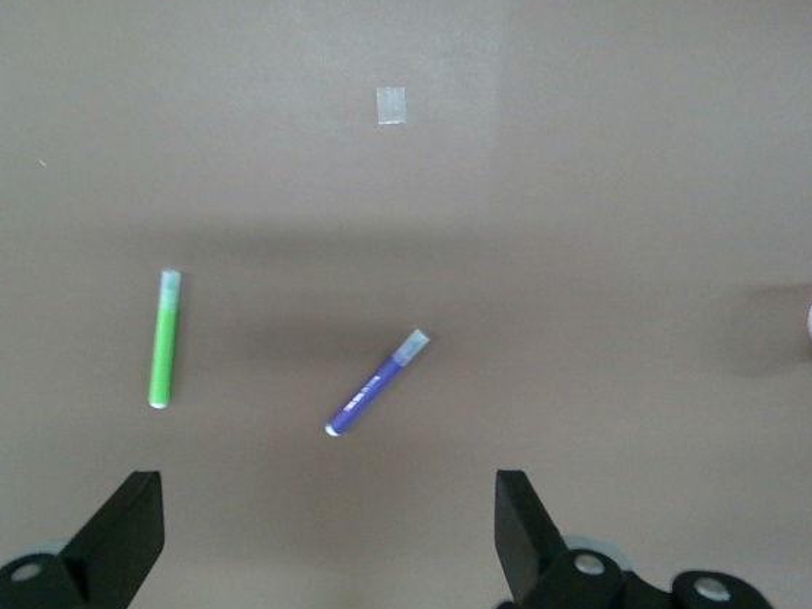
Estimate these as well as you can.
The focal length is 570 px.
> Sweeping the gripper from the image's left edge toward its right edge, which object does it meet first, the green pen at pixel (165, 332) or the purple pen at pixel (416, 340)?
The green pen.
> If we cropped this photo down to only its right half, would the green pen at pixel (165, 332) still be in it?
No.
